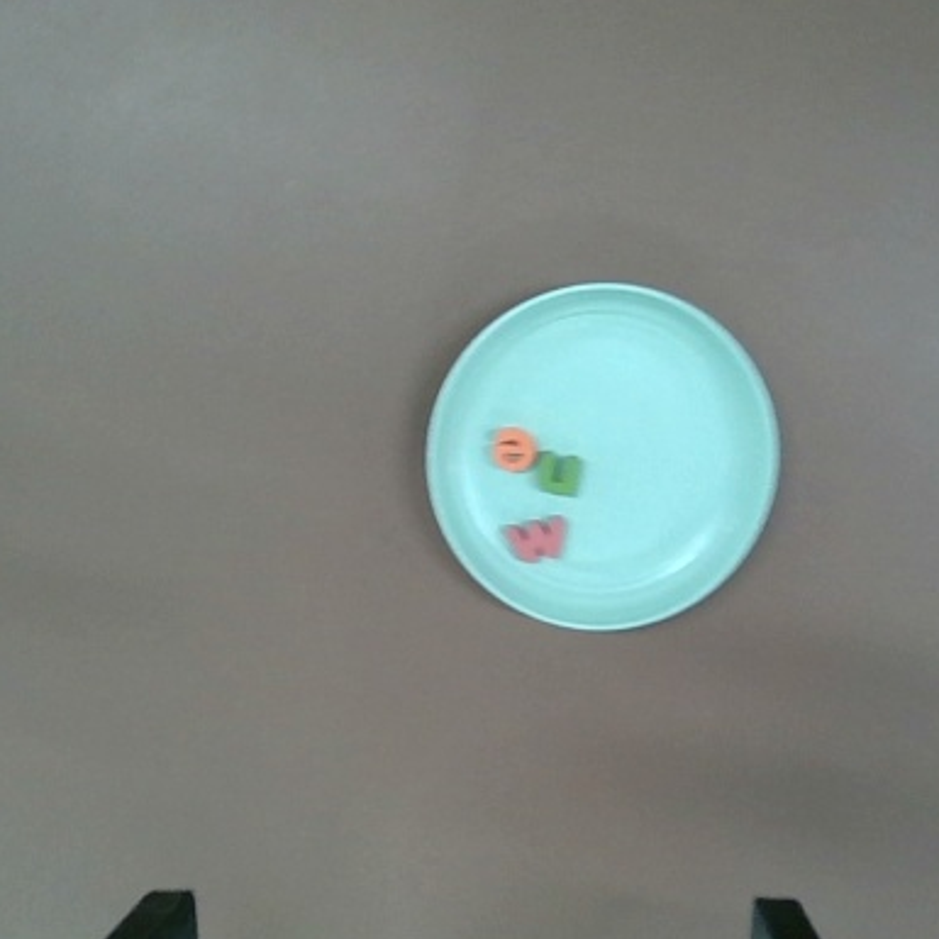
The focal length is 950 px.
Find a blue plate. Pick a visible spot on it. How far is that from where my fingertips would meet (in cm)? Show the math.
Where the fingertips would meet: at (482, 920), depth ≈ 16.4 cm
Blue plate: at (618, 376), depth ≈ 54.8 cm
Forward = object depth - fingertip depth = 54.8 - 16.4 = 38.4 cm
Right of the fingertips ≈ 5.3 cm
Down from the fingertips ≈ -17.6 cm
Total distance = √(forward² + right² + down²) = √(38.4² + 5.3² + (-17.6)²) = 42.6 cm
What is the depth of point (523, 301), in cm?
54.2
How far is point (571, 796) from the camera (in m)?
0.621
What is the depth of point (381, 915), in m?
0.643
